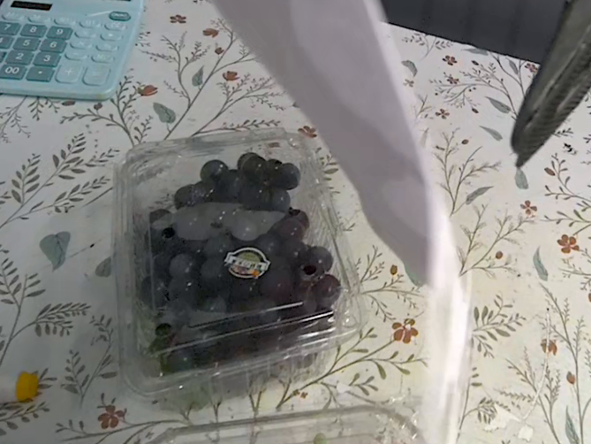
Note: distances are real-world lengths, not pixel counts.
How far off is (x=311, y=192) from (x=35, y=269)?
0.624ft

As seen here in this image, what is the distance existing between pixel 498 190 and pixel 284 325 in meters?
0.250

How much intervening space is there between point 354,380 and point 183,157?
185mm

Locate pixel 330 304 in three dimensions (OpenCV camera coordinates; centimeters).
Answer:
(2.5, 4.6, 37.4)

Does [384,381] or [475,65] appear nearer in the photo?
[384,381]

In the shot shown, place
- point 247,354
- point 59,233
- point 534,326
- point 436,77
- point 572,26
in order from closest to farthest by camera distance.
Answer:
1. point 572,26
2. point 247,354
3. point 534,326
4. point 59,233
5. point 436,77

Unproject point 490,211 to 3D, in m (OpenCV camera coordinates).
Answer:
(0.168, -0.007, 0.491)

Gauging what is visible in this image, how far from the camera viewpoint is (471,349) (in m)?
0.412

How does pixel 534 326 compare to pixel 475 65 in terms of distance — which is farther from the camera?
pixel 475 65

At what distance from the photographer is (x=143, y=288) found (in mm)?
377

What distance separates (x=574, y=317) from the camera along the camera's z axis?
42.3 centimetres

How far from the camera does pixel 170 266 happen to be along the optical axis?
388mm

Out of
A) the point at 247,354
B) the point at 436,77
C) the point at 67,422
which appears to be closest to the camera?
the point at 247,354

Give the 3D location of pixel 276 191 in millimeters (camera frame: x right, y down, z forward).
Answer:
(-9, -21, 423)

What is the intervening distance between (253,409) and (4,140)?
11.87 inches

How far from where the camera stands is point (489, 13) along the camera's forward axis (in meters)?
0.683

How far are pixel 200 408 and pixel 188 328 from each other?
2.49 inches

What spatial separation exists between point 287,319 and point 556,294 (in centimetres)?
21.6

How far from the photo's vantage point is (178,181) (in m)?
0.433

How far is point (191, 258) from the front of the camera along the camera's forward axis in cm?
38.9

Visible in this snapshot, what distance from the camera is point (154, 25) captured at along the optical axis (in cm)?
65.6

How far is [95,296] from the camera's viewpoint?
44.8cm

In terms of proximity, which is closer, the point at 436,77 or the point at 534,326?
the point at 534,326
